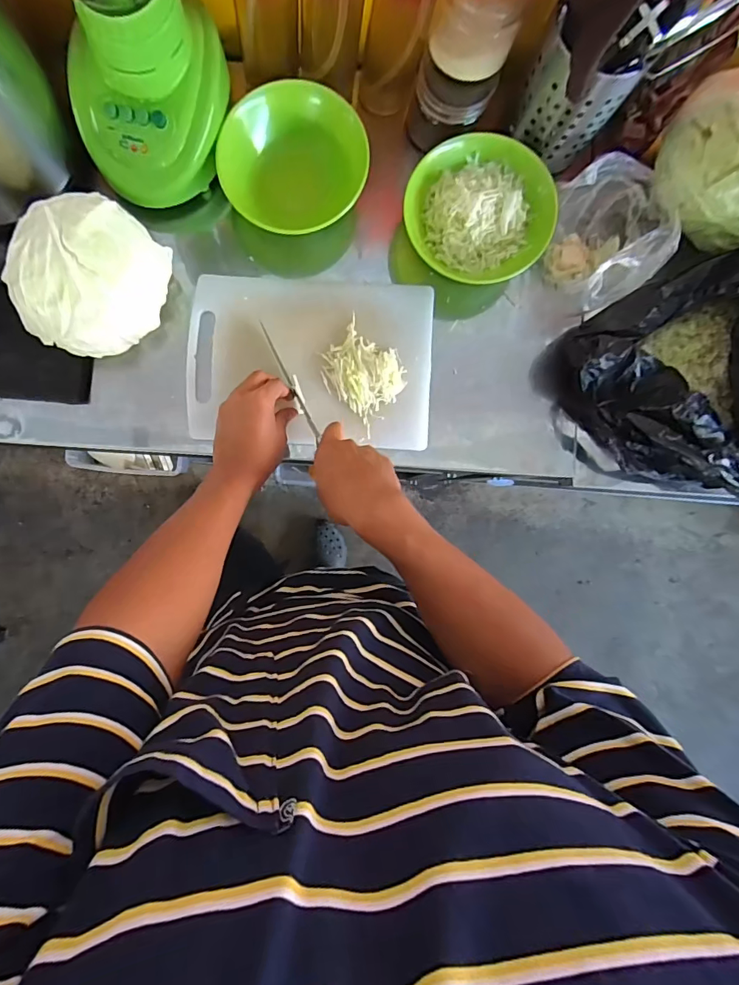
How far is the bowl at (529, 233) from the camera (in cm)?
54.1
